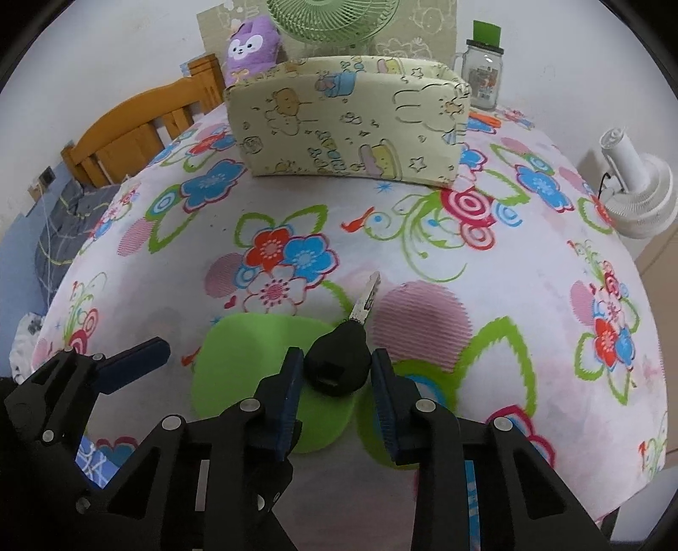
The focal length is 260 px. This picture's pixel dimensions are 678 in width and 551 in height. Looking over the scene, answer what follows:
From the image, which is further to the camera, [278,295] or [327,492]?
[278,295]

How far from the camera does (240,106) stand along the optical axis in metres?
0.163

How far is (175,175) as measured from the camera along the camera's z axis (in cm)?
27.7

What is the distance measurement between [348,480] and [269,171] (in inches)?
9.79

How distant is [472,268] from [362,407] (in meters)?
0.113

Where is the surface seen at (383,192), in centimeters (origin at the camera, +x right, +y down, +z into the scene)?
(3.9, -8.1, 20.5)

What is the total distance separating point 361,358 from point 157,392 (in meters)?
0.132

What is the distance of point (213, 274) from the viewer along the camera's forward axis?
175mm

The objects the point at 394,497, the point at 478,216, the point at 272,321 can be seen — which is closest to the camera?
the point at 394,497

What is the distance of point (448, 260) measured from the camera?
163 mm

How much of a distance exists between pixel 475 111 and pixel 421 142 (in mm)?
324

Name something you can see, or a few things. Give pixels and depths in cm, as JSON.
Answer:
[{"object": "black-headed key", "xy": [339, 365], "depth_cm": 11.4}]

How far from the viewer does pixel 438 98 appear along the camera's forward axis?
0.439 feet

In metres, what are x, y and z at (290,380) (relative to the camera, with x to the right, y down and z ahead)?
(-0.017, 0.034, 0.093)

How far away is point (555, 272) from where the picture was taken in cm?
14.9

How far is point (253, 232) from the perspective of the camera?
0.634 ft

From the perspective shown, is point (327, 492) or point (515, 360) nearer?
point (327, 492)

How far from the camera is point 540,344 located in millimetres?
124
